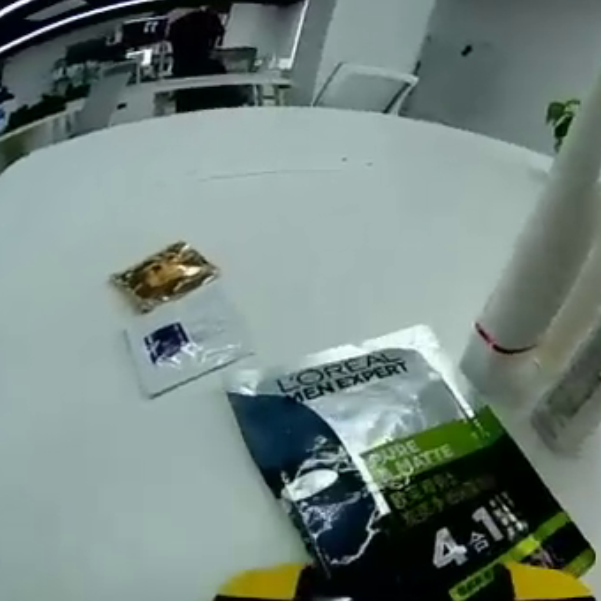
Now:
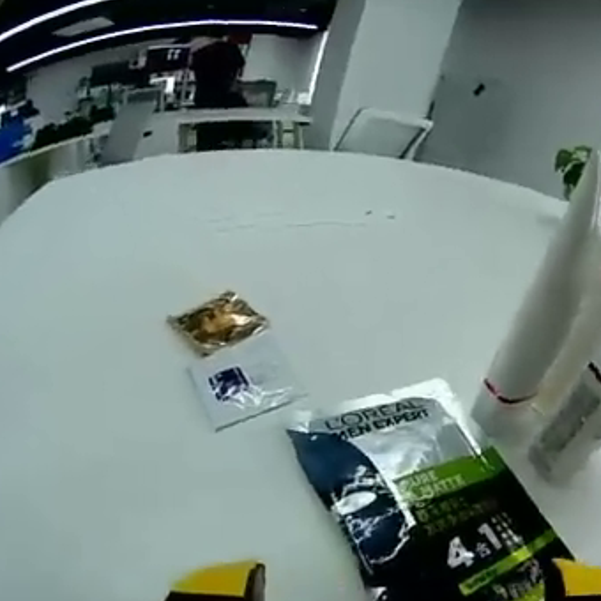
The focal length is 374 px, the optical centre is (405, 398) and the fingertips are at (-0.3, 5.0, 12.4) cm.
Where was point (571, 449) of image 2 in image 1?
[584, 413]
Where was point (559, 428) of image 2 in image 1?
[570, 387]
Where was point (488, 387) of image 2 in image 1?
[481, 335]
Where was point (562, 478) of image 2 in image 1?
[570, 447]
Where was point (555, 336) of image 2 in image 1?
[562, 276]
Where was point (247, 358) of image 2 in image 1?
[191, 313]
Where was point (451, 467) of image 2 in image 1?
[436, 435]
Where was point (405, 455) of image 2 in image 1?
[377, 420]
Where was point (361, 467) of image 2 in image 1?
[320, 438]
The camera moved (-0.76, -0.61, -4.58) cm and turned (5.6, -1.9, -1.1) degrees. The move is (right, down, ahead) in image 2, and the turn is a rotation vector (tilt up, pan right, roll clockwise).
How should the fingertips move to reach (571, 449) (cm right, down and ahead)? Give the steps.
In image 1: (584, 413)
Lens distortion: large, but it has little effect on this depth
With the camera's turn undone = (584, 413) rotated by (-5.6, 1.9, 1.1) degrees = (601, 454)
Disparity in x = 601 - 571 = 30 px
Pixels from centre = 601 - 405 = 196 px
Depth = (focal length * move right - pixels from centre * move ahead) / disparity = (374 * (-0.76) - 196 * (-4.58)) / 30 = (-284.24 - (-897.68)) / 30 = 613.44 / 30 = 20.4 cm
Right of the camera: about 9.8 cm
Down from the camera: about 3.1 cm
From the fingertips = (right, down, depth) - fingertips = (9.8, 3.1, 20.4) - (-0.3, 5.0, 12.4) = (10.1, -1.9, 8.0) cm
Between the fingers? no
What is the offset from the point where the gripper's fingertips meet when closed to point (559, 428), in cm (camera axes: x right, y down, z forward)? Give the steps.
In image 1: (570, 387)
Lens distortion: small
With the camera's turn undone = (570, 387) rotated by (-5.6, 1.9, 1.1) degrees = (585, 427)
Disparity in x = 585 - 559 = 26 px
Pixels from centre = 585 - 405 = 180 px
Depth = (focal length * move right - pixels from centre * move ahead) / disparity = (374 * (-0.76) - 180 * (-4.58)) / 26 = (-284.24 - (-824.4)) / 26 = 540.16 / 26 = 20.8 cm
Right of the camera: about 9.1 cm
Down from the camera: about 1.8 cm
From the fingertips = (right, down, depth) - fingertips = (9.1, 1.8, 20.8) - (-0.3, 5.0, 12.4) = (9.4, -3.2, 8.4) cm
Between the fingers? no
